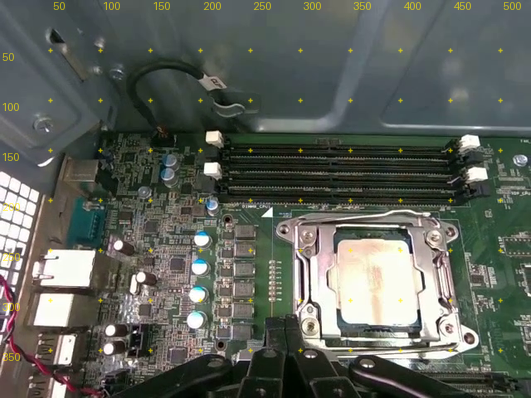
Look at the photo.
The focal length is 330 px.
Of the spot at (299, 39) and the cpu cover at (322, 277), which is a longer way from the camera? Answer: cpu cover at (322, 277)
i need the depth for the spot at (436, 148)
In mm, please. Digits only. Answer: 198
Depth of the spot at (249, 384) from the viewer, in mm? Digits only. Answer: 84
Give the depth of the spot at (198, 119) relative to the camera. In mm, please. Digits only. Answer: 195
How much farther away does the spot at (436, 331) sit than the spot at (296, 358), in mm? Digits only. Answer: 56
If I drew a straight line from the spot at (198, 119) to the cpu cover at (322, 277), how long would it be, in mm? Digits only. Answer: 115
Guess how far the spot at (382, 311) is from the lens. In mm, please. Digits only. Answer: 163
